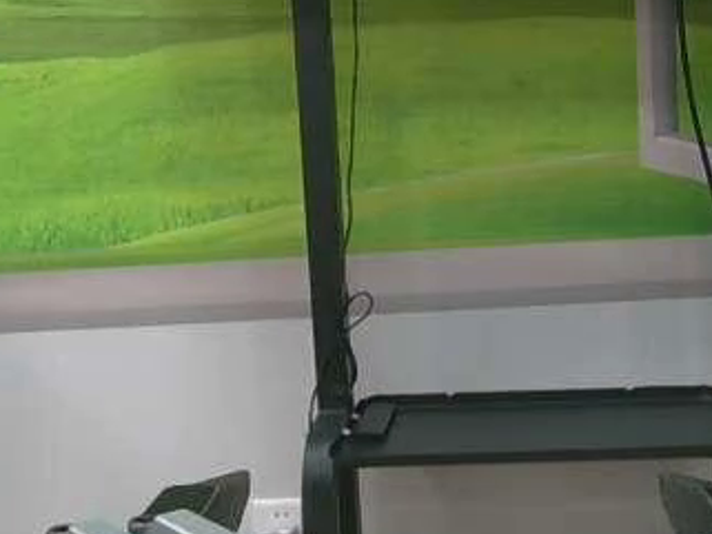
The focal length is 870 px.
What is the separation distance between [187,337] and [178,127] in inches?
11.54

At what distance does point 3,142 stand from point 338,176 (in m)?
0.500

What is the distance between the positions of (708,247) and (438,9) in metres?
0.486

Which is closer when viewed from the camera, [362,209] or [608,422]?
[608,422]

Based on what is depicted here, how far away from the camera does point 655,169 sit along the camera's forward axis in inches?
45.30

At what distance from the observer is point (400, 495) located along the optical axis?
1.234 m

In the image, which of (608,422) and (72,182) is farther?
(72,182)

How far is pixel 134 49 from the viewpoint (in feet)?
3.968

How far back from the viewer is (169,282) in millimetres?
1235

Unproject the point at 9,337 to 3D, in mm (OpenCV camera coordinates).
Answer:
(-492, 102, 1268)

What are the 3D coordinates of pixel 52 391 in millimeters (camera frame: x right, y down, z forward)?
(-434, 179, 1269)

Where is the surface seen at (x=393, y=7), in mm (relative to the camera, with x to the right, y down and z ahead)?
(52, -346, 1167)

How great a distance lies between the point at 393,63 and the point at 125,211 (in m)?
0.424

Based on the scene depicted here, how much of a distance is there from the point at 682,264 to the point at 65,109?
87.3 cm

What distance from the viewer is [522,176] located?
1.170 metres

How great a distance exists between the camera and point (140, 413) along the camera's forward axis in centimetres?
125.9

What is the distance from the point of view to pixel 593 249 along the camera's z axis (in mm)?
1170

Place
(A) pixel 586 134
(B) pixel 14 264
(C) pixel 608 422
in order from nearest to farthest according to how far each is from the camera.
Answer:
(C) pixel 608 422, (A) pixel 586 134, (B) pixel 14 264

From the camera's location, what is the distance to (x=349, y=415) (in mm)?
1080

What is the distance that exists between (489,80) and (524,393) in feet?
1.384

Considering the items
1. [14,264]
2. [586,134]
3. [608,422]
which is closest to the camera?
[608,422]

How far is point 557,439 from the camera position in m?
0.922

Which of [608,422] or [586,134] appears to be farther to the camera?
[586,134]
